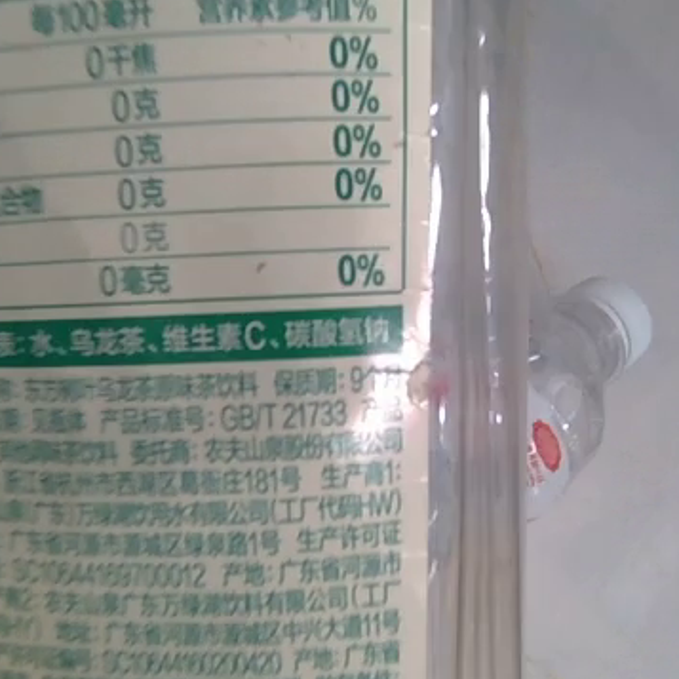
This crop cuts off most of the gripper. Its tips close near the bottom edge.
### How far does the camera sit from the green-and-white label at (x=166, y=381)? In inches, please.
~2.3 inches

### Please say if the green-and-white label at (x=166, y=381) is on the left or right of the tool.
left

